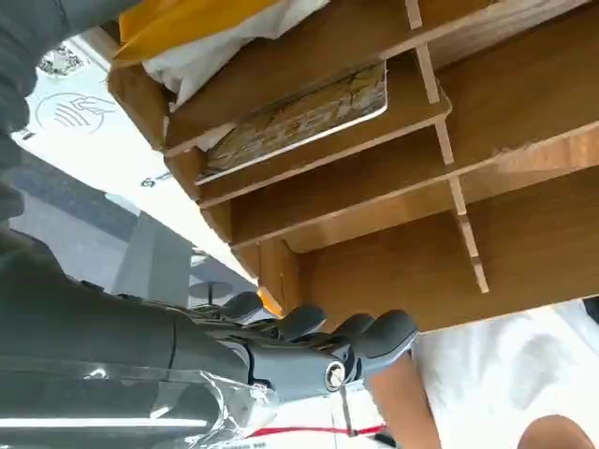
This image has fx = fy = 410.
Query: Which has the larger distance to the camera, the spot at pixel 243,78 or the spot at pixel 496,242? Reply in plain English.
Result: Comparing the spot at pixel 496,242 and the spot at pixel 243,78, the more distant object is the spot at pixel 496,242.
Query: which is nearer, the spot at pixel 383,289 or the spot at pixel 375,124
Reply in plain English.
Result: The nearer to the camera, of the spot at pixel 383,289 and the spot at pixel 375,124, is the spot at pixel 375,124.
Query: Does the spot at pixel 580,412 appear closer to the camera than the spot at pixel 188,152 in this picture? Return a boolean.
Result: false
Query: Give me the depth of the spot at pixel 444,404. Reply in plain English.
Result: The estimated depth of the spot at pixel 444,404 from the camera is 77.0 cm.
Query: what is distance between the spot at pixel 375,124 and the spot at pixel 243,78
Reply in plain English.
Result: The spot at pixel 375,124 and the spot at pixel 243,78 are 5.3 cm apart.
